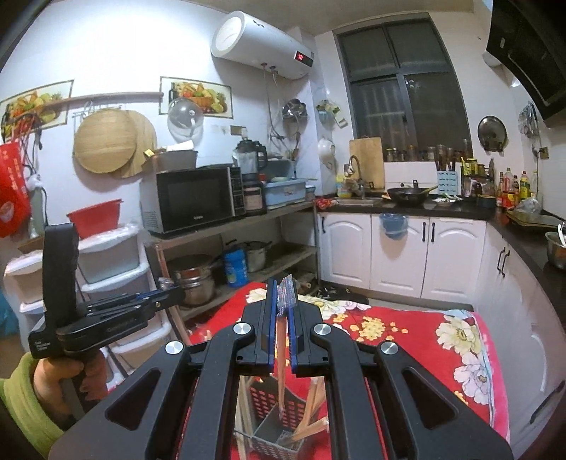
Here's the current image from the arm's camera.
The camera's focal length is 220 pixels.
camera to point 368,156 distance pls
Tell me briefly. Depth: 5.7 feet.
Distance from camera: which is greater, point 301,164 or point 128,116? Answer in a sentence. My answer is point 301,164.
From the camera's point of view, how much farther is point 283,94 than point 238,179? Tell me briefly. 2.1 feet behind.
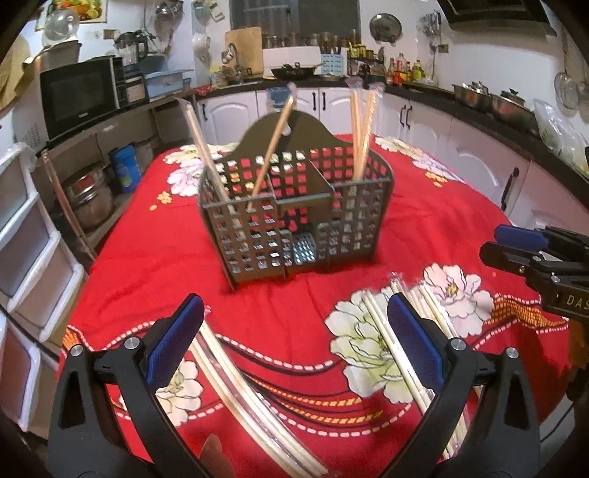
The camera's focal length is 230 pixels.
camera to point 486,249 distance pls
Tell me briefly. Depth: 0.4 feet.
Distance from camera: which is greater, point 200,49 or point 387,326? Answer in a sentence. My answer is point 200,49.
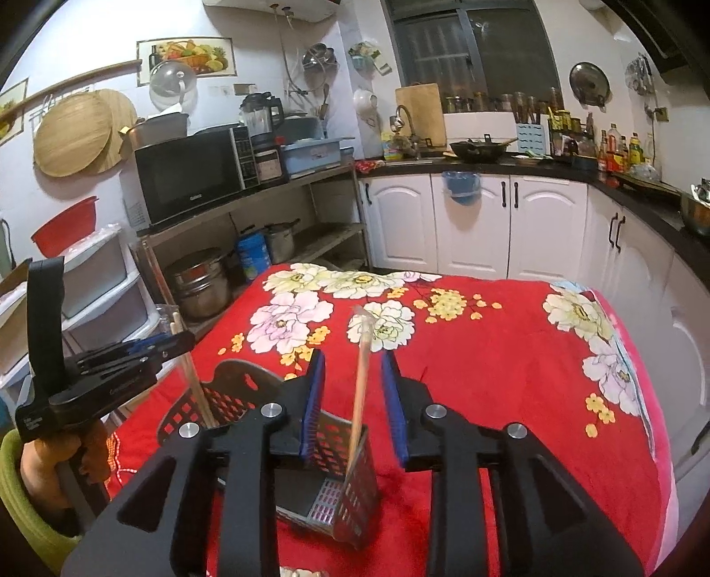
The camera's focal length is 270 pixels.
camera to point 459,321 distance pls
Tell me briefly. Depth: 1.3 feet.
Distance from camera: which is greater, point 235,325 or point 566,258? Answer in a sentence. My answer is point 566,258.
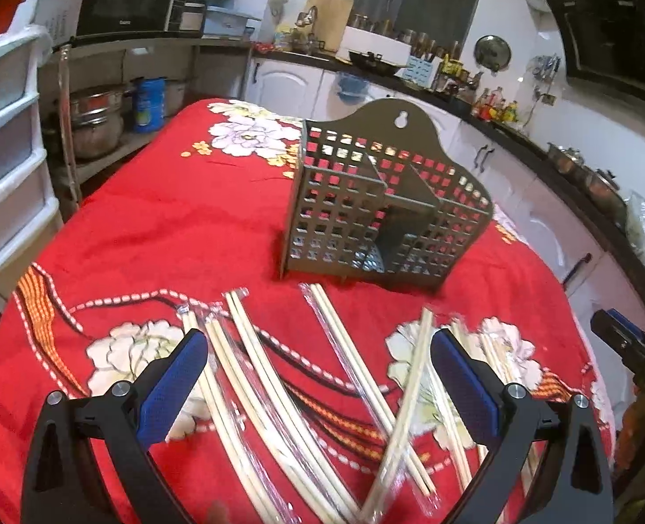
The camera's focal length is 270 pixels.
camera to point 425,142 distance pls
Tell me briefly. Depth: 0.8 feet.
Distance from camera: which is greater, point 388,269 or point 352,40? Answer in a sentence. My answer is point 352,40.
